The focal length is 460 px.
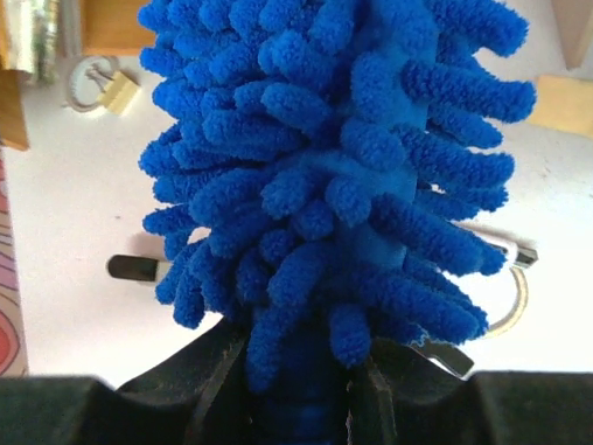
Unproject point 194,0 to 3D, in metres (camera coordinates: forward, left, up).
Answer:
(0.110, 0.024, 0.052)

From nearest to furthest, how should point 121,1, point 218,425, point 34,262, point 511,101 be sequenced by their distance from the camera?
1. point 218,425
2. point 511,101
3. point 121,1
4. point 34,262

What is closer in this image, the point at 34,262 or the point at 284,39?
the point at 284,39

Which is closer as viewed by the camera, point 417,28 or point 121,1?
point 417,28

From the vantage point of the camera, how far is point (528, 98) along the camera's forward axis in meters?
0.088

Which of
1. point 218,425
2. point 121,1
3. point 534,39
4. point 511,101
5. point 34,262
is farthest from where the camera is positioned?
point 34,262

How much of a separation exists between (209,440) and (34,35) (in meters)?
0.506

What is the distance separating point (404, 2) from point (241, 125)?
0.041m

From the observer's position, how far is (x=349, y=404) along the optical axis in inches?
4.23

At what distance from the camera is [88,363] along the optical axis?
575 millimetres

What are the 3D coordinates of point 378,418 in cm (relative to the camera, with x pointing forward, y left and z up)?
(7.1, -1.3, -3.1)

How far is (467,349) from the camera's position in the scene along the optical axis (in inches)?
16.93

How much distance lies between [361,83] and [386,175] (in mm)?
19

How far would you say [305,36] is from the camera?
95mm

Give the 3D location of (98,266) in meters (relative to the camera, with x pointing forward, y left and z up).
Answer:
(0.599, 0.258, -0.058)

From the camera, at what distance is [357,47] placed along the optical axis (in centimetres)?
9.6

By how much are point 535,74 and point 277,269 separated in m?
0.463

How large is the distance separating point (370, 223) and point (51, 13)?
45.5 cm

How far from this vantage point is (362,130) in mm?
93

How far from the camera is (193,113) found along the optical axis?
108mm

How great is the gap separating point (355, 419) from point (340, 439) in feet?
0.039

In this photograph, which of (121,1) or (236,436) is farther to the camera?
(121,1)

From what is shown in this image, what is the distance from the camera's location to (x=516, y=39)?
0.094m
